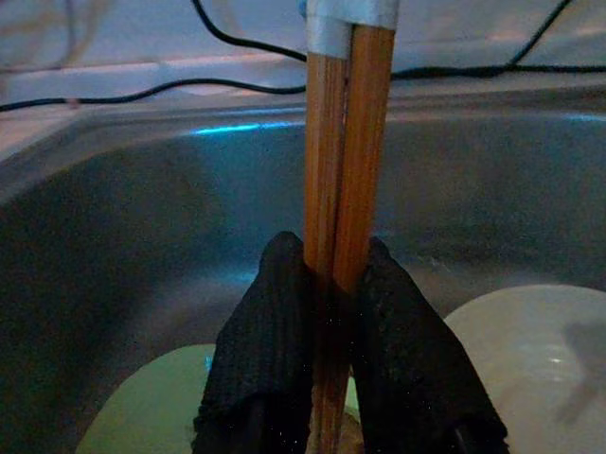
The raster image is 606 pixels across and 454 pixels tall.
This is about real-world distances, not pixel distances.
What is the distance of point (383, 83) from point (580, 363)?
275mm

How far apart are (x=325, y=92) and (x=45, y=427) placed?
1.016ft

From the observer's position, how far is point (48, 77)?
40.0 cm

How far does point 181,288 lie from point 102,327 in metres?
0.078

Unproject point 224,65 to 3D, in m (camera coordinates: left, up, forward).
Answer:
(0.079, 0.160, 0.385)

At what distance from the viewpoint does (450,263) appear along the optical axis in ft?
1.238

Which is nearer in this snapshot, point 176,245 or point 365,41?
point 365,41

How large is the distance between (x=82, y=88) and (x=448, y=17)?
380 millimetres

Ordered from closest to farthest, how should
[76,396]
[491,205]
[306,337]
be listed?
[306,337] → [76,396] → [491,205]

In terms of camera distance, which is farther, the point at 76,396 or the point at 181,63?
the point at 181,63

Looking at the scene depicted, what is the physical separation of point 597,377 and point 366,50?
277mm

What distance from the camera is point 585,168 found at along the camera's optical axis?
0.973 feet

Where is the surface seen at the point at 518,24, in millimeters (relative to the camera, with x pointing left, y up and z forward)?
(-206, 190, 359)

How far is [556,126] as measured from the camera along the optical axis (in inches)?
11.81

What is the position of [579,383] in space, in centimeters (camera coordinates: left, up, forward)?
(-18.0, -10.5, 24.5)

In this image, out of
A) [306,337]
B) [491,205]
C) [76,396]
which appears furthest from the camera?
[491,205]

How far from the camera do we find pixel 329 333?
87mm

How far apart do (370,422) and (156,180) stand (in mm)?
309

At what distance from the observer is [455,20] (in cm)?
36.4

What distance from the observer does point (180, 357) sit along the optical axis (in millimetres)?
323

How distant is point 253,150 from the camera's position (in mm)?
337

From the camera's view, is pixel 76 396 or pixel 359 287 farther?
pixel 76 396

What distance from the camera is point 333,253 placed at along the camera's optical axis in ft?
0.267
